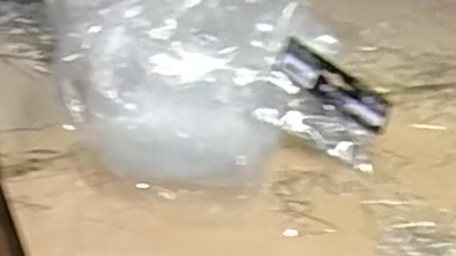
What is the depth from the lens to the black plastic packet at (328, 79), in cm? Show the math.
Edge pixels: (280, 53), (386, 122)
True size parallel to the image plane ≈ 10.1 cm
Apparent size = √((386 - 280)² + (122 - 53)²) = 126 px
Focal length ≈ 670 px
Depth = focal length × true size / apparent size = 670 × 10.1 / 126 = 53.7 cm
